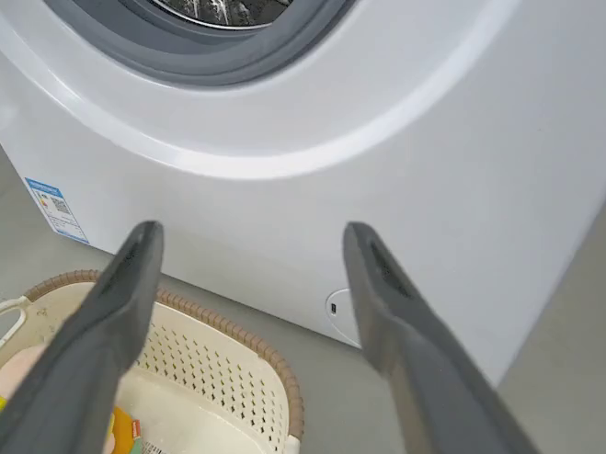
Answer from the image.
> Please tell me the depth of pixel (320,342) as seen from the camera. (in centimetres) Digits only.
52.9
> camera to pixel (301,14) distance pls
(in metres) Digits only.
0.303
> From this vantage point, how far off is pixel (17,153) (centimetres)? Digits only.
52.1
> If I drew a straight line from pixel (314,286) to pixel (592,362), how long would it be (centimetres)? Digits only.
31.0
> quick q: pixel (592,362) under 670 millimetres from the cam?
yes
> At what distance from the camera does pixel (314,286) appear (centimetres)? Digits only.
45.0
